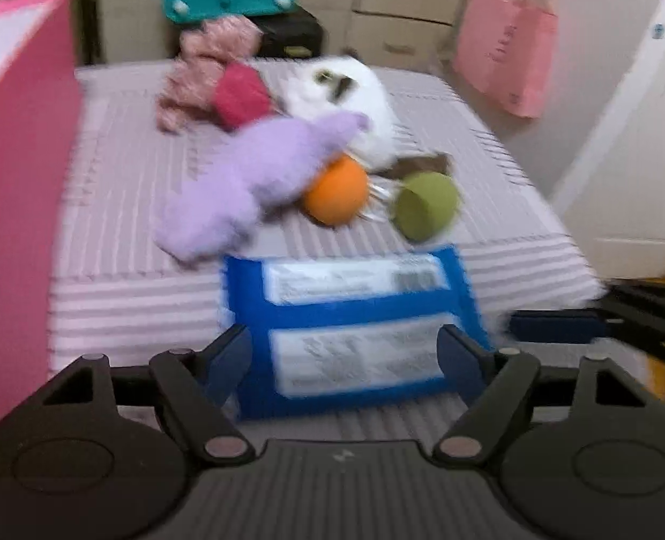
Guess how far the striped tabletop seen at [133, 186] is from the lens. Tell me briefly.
Somewhere near 230 millimeters.
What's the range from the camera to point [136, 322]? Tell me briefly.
Somewhere near 178 millimeters.
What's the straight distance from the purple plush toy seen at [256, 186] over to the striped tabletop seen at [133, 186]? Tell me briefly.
It comes to 99 millimeters.
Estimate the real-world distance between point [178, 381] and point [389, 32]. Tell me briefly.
Around 1222 millimeters.
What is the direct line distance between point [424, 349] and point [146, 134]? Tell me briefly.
About 240 millimeters, straight-line.
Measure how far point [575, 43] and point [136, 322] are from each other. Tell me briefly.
About 931 millimeters apart.
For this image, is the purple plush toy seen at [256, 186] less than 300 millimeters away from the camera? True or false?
True
